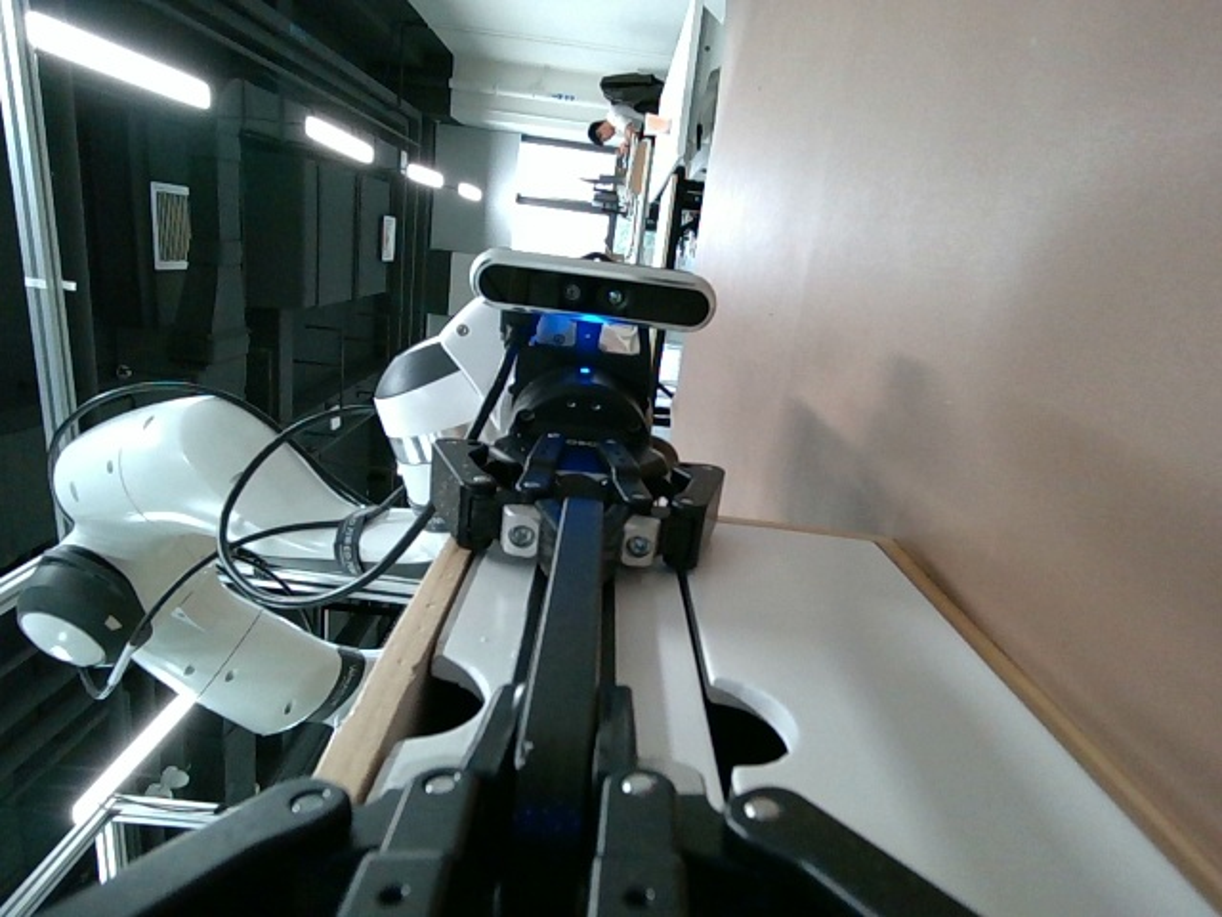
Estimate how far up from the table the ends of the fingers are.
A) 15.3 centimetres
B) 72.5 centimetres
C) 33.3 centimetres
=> A
